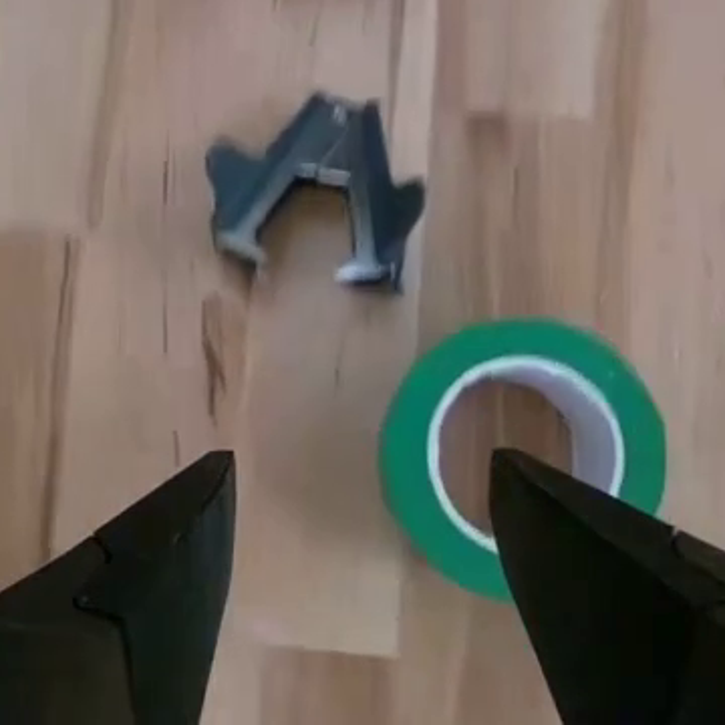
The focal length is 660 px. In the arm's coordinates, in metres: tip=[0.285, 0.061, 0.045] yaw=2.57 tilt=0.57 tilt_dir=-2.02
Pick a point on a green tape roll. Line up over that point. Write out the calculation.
Green tape roll: pixel (536, 353)
Going straight down, the gripper lands at: (369, 483)
Gap right in the picture ≈ 0.037 m
Gap up in the picture ≈ 0.029 m
Picture right, in the arm's axes = (cos(yaw), sin(yaw)) = (cos(2.57), sin(2.57)) = (-0.841, 0.541)
Picture up, in the arm's axes = (-sin(yaw), cos(yaw)) = (-0.541, -0.841)
Move = gap right × picture right + gap up × picture up = 0.037 × (-0.841, 0.541) + 0.029 × (-0.541, -0.841) = (-0.047, -0.004) m
New position = tip + move = (0.285, 0.061) + (-0.047, -0.004) = (0.238, 0.057) m
Length of the move = √((-0.047)² + (-0.004)²) = 0.047 m
Already lined up (within 0.02 m)? 0.047 ≥ 0.02, so no
